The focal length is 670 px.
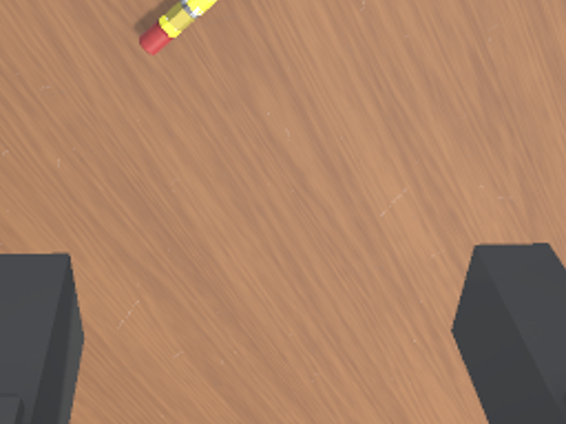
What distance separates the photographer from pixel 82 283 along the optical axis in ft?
1.120

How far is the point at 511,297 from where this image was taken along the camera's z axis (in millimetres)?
102

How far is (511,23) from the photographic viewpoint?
27.4 cm

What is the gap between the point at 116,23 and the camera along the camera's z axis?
261mm

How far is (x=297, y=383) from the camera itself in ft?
1.293

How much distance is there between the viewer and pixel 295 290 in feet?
1.155

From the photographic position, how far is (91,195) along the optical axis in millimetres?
309
